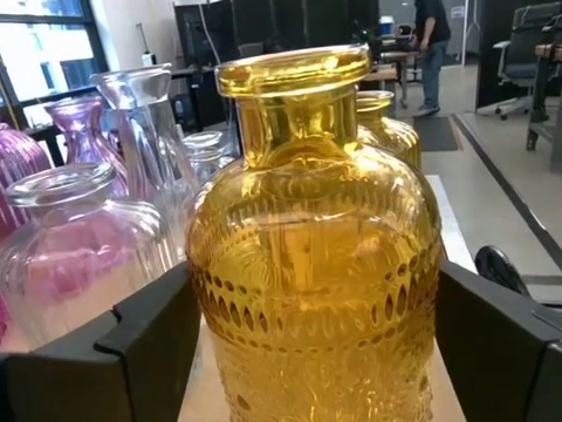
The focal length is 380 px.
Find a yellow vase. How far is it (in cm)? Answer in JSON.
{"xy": [314, 240], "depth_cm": 7.0}
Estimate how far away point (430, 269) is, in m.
0.081
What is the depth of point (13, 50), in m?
3.807
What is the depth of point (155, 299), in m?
0.078
